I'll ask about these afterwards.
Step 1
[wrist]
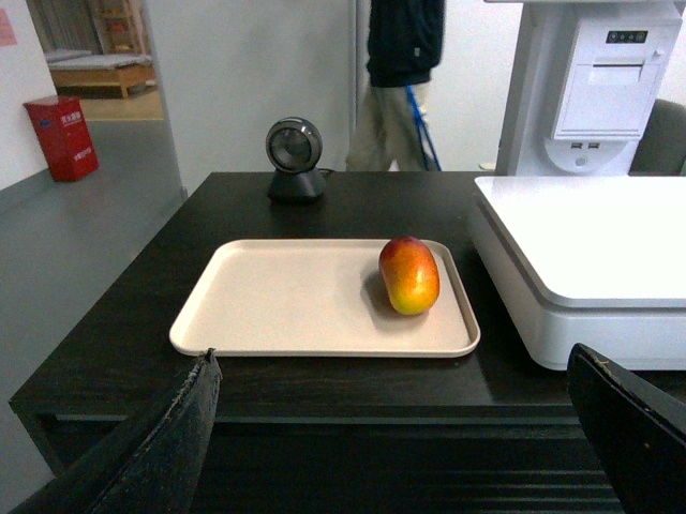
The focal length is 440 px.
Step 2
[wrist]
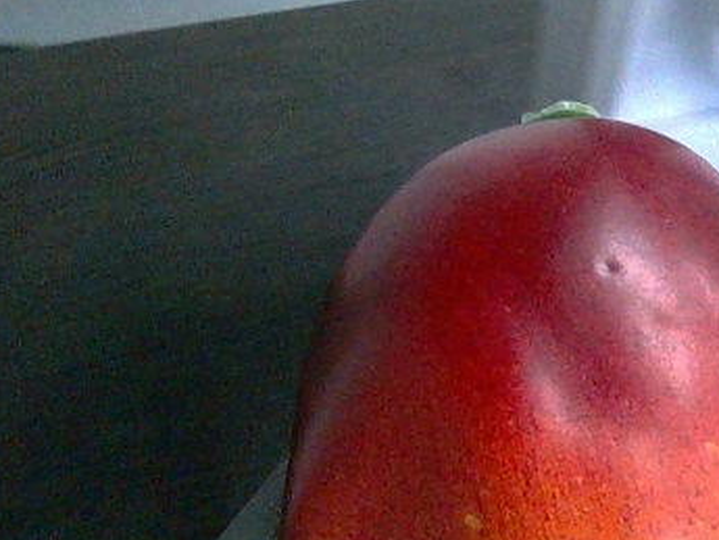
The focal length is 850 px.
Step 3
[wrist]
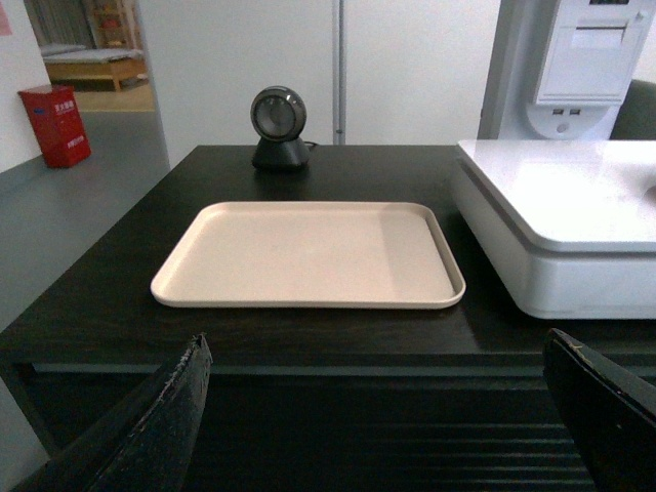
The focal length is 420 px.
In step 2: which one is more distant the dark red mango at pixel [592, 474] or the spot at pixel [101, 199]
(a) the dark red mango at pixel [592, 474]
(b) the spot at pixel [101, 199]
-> (b) the spot at pixel [101, 199]
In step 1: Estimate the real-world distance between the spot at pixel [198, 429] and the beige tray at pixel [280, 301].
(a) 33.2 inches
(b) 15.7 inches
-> (b) 15.7 inches
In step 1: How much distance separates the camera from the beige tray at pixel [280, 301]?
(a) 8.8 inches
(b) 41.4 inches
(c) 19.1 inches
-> (c) 19.1 inches
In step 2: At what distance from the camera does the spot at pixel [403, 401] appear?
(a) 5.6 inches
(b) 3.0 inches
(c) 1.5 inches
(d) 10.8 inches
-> (b) 3.0 inches
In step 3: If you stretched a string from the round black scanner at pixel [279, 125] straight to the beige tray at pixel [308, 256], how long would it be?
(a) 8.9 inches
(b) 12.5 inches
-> (b) 12.5 inches
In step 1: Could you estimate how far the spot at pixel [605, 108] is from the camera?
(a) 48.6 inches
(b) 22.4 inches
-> (b) 22.4 inches
